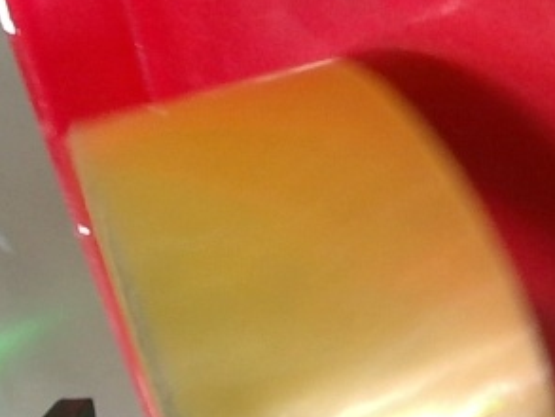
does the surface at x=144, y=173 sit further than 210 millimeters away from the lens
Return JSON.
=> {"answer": false}
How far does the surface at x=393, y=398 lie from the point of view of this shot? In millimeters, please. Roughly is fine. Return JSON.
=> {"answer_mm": 102}
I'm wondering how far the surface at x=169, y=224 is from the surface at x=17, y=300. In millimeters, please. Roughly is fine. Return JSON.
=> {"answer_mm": 492}
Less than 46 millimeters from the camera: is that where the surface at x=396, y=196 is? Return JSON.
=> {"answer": false}
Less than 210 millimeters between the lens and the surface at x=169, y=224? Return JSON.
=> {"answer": true}
